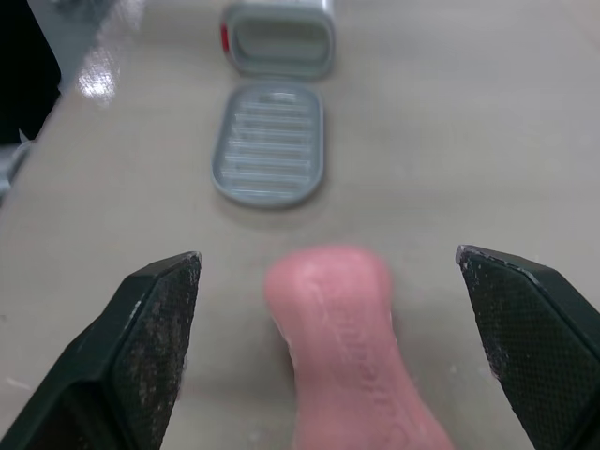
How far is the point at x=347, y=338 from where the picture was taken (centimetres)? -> 12.9 cm.
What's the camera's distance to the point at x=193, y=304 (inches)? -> 3.8 in.
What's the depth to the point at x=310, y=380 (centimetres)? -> 12.1 cm.
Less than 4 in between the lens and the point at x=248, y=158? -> No.
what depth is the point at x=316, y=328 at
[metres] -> 0.130 m.
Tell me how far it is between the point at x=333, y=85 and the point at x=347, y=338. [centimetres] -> 19.1 cm.
